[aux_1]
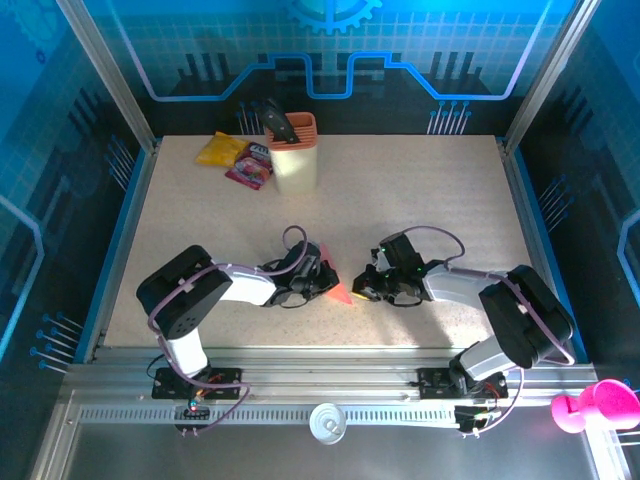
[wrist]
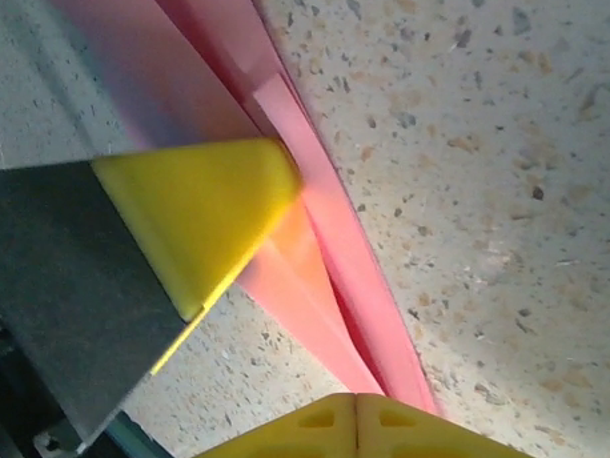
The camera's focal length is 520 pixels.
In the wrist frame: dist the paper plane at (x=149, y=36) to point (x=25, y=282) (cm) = 8.9
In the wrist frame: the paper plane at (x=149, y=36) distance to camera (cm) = 15.5
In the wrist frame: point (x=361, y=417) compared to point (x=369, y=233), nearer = point (x=361, y=417)
